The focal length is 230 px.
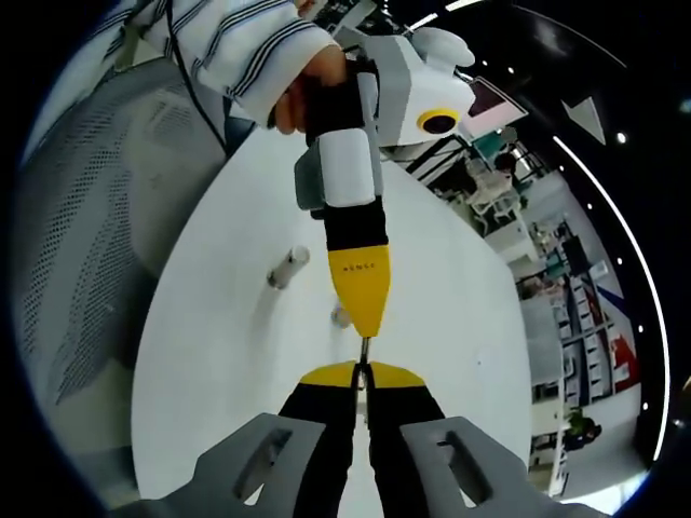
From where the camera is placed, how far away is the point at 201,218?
210mm

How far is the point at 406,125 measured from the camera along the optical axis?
0.409 ft

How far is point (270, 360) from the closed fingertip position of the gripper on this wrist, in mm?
122

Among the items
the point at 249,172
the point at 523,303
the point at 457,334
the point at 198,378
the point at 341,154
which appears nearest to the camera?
the point at 341,154

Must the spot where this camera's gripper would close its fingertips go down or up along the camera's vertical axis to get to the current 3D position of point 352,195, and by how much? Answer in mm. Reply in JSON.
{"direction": "up", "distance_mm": 88}

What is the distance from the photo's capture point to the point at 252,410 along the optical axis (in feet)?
0.542

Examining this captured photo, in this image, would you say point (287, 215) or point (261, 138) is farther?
point (261, 138)

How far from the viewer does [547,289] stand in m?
2.927

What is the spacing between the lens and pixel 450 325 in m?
0.417

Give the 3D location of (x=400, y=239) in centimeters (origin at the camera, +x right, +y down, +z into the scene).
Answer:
(8.2, -4.6, 42.6)

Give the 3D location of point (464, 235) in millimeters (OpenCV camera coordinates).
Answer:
(345, -87, 671)

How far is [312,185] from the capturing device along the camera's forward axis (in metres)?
0.100

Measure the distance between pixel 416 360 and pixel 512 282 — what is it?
2.860 ft

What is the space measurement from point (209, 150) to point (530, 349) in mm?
1240

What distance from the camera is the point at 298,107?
0.350 ft

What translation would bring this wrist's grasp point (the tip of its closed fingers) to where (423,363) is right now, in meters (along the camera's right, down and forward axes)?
(0.102, 0.097, 0.203)

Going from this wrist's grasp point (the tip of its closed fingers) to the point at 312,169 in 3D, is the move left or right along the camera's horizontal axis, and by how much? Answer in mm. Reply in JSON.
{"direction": "left", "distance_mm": 24}

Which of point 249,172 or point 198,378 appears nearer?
point 198,378

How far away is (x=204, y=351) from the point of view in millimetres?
164

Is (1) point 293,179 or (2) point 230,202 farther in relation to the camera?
(1) point 293,179

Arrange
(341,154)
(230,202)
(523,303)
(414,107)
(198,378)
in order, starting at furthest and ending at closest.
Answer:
(523,303), (230,202), (198,378), (414,107), (341,154)

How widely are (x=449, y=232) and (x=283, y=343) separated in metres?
0.532

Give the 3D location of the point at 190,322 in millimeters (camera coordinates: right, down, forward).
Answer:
(-154, 55, 166)

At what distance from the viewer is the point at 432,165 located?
181.7 cm

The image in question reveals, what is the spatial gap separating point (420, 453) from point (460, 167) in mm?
2464

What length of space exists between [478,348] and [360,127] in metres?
0.536

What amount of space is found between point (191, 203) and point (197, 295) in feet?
0.378
